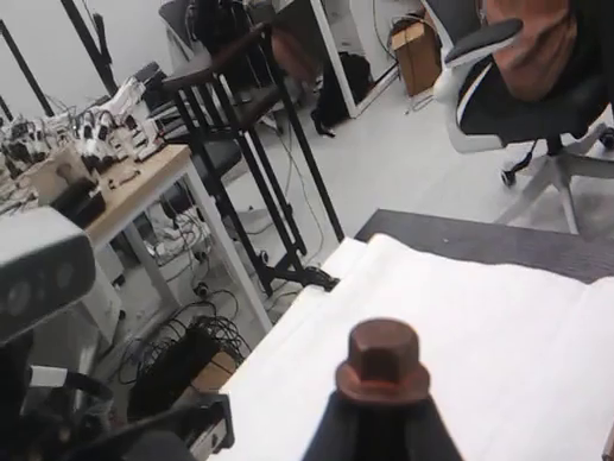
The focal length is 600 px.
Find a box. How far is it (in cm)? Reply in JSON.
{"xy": [412, 42], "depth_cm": 326.9}
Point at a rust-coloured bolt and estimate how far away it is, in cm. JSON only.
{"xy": [384, 371], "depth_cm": 10.8}
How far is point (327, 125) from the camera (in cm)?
356.6
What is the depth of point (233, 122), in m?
1.75
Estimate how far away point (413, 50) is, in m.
3.30
